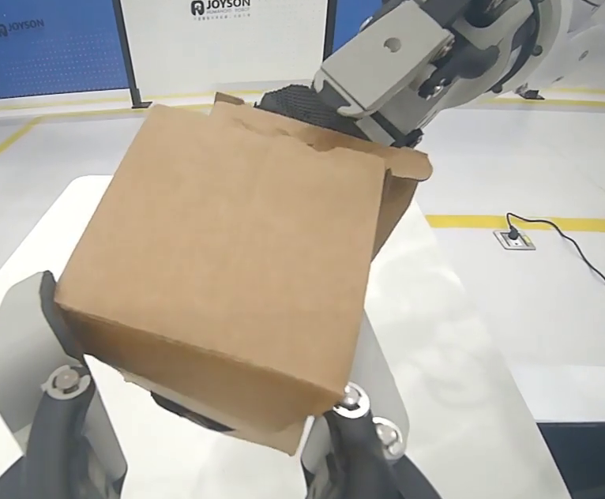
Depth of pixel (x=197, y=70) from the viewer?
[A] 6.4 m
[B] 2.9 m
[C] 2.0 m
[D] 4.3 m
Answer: [B] 2.9 m
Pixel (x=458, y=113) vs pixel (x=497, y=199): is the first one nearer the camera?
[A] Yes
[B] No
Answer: [B] No
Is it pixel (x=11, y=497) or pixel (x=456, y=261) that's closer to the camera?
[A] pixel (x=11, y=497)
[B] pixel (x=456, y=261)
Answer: [A] pixel (x=11, y=497)
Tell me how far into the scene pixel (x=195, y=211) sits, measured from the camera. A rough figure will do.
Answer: 0.1 m.
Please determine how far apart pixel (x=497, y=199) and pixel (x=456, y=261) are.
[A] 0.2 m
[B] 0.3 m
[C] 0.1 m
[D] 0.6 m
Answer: [D] 0.6 m
